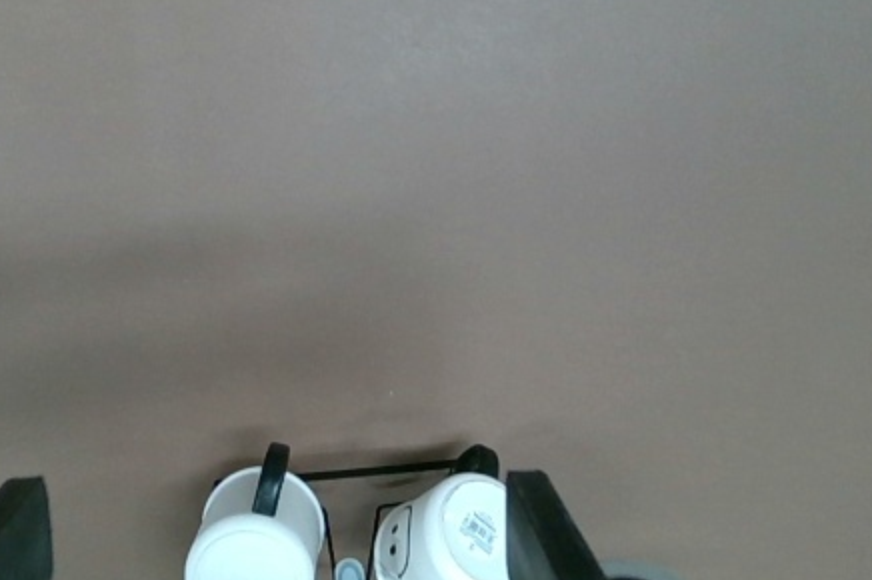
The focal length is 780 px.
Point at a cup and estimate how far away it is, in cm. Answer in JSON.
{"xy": [257, 547], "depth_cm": 51.2}
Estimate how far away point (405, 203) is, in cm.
62.7
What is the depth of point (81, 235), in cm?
63.5
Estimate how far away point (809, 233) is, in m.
0.625
